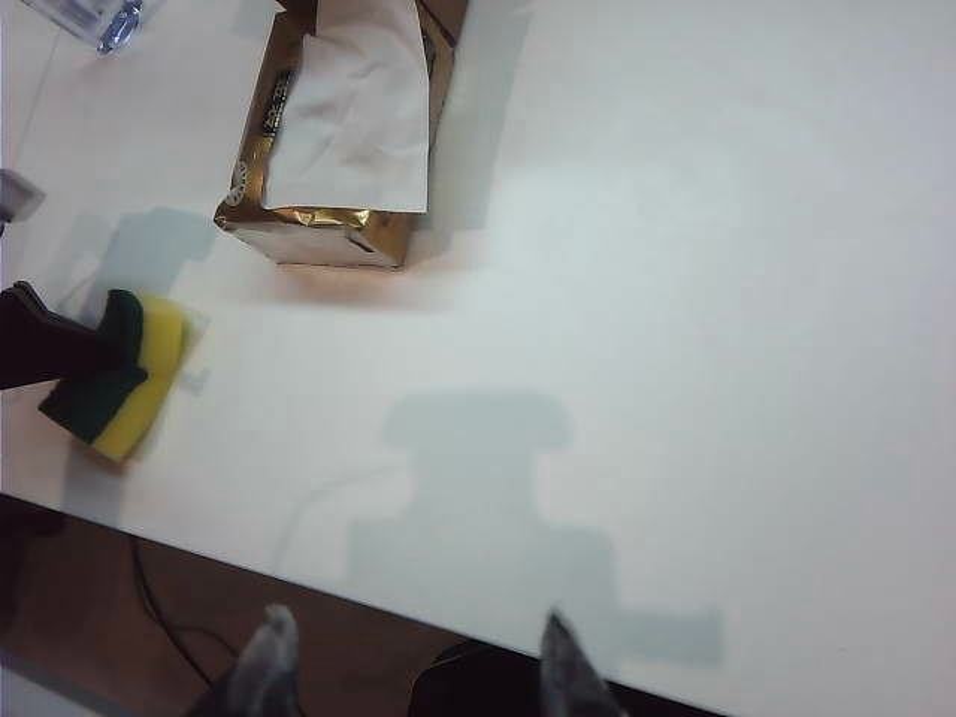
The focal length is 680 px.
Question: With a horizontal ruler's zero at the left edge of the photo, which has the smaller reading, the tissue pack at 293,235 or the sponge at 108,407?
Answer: the sponge

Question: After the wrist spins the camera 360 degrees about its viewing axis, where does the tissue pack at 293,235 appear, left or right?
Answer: left

